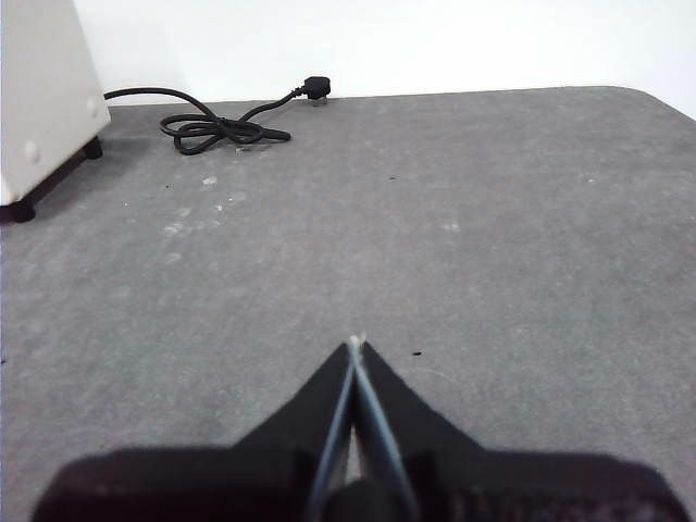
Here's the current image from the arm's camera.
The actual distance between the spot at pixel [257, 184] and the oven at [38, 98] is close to 20.3cm.
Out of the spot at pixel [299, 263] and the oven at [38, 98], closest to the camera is the spot at pixel [299, 263].
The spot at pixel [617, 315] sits 31.0cm from the camera.
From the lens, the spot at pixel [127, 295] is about 34.2cm away.
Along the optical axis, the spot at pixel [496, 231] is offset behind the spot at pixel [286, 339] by 9.8cm.
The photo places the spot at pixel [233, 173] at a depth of 51.1cm.
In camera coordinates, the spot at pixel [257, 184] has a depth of 48.9cm.
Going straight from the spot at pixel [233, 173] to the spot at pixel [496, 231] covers 27.5cm.
